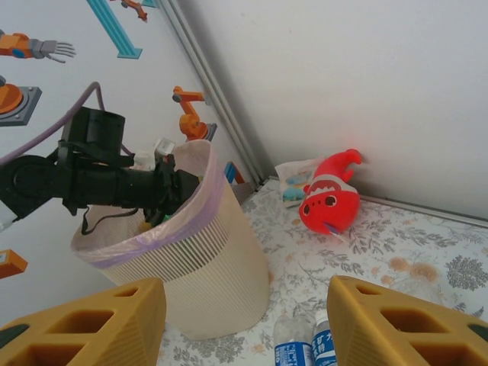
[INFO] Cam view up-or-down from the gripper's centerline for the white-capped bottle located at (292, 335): down
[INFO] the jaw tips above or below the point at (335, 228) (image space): below
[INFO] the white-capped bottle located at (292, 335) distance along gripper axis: 24.0 centimeters
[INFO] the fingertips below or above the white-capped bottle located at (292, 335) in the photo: above
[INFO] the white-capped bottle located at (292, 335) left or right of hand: right
